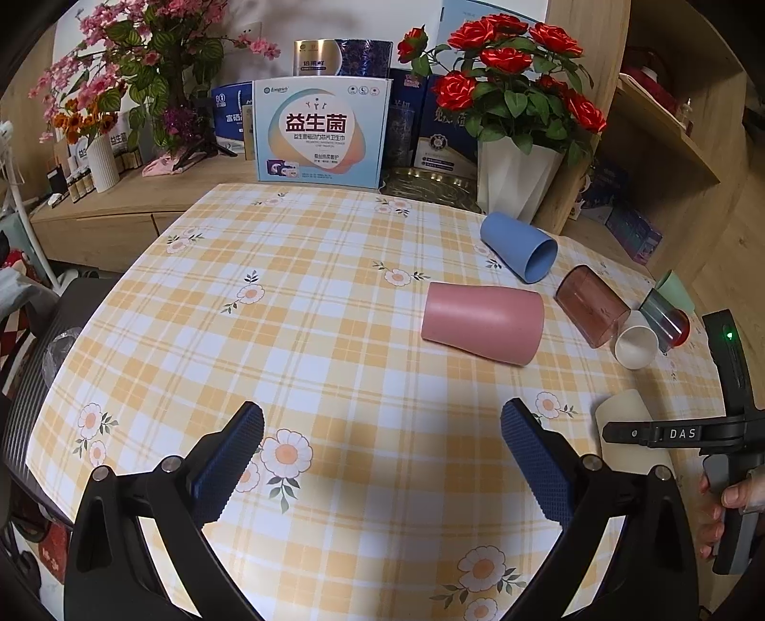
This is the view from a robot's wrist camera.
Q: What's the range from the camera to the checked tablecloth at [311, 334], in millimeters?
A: Looks like 275 mm.
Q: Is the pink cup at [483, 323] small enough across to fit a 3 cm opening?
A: no
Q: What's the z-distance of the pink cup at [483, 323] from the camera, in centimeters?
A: That's 23.9 cm.
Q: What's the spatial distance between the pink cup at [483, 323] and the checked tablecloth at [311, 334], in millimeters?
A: That's roughly 157 mm.
